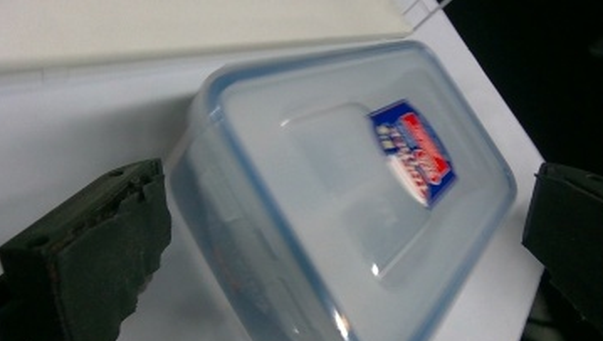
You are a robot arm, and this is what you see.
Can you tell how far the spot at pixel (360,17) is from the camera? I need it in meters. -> About 0.327 meters.
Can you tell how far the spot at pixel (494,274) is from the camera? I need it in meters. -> About 0.312 meters.
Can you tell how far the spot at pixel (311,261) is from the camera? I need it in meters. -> About 0.114 meters.
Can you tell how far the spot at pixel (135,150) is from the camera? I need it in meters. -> About 0.163 meters.
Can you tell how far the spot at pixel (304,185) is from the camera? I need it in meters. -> About 0.125 meters.
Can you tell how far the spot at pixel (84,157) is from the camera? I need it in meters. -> About 0.150 meters.
